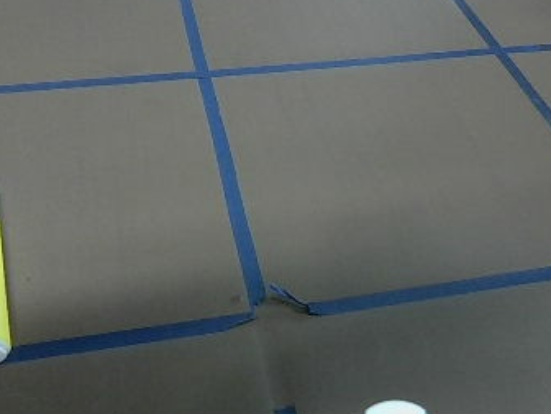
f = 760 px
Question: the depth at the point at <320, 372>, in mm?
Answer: about 375 millimetres

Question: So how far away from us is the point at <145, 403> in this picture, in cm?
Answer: about 36.2 centimetres

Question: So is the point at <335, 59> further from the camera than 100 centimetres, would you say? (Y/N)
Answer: N

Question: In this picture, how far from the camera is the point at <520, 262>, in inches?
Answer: about 17.0 inches

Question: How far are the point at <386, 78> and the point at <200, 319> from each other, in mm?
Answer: about 266 millimetres

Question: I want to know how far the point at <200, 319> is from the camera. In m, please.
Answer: about 0.400 metres

